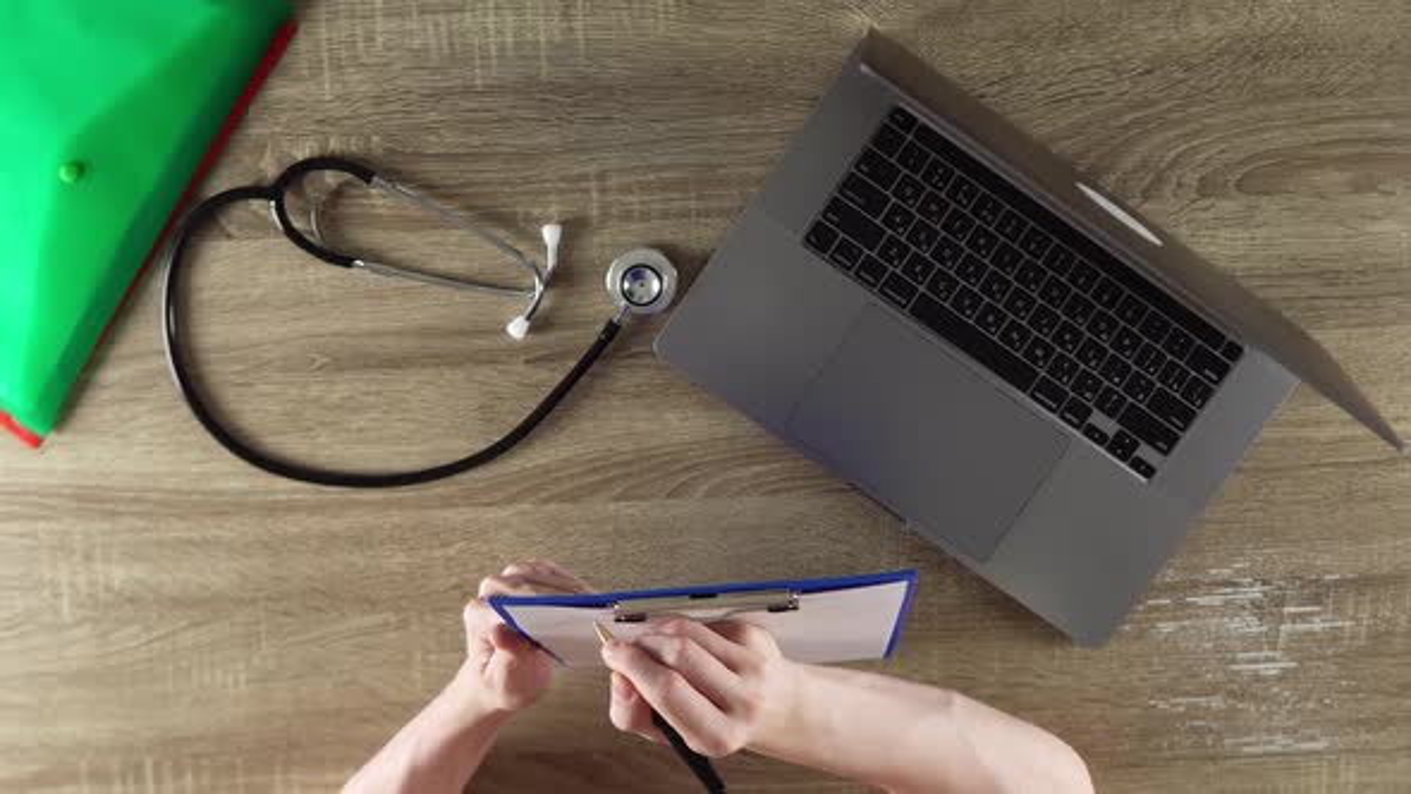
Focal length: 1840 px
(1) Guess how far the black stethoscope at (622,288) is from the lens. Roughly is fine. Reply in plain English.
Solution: From where the picture was taken, the black stethoscope at (622,288) is about 121cm away.
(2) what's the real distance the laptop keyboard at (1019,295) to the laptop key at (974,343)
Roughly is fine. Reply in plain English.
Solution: The actual distance between the laptop keyboard at (1019,295) and the laptop key at (974,343) is close to 4cm.
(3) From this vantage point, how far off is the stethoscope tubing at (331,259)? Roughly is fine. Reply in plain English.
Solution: From the lens, the stethoscope tubing at (331,259) is about 120cm away.
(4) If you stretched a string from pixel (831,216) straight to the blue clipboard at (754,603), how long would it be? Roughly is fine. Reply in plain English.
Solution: Taking depth into account, pixel (831,216) and the blue clipboard at (754,603) are 30cm apart.
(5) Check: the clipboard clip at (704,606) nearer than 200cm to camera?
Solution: yes
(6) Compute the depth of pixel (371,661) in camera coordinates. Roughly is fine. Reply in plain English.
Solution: The image puts pixel (371,661) at a depth of 123cm.
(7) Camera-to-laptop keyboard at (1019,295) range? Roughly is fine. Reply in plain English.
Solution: Seen from the camera, the laptop keyboard at (1019,295) lies at a depth of 119cm.
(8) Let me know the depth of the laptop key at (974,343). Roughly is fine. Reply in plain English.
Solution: The estimated depth of the laptop key at (974,343) from the camera is 119cm.
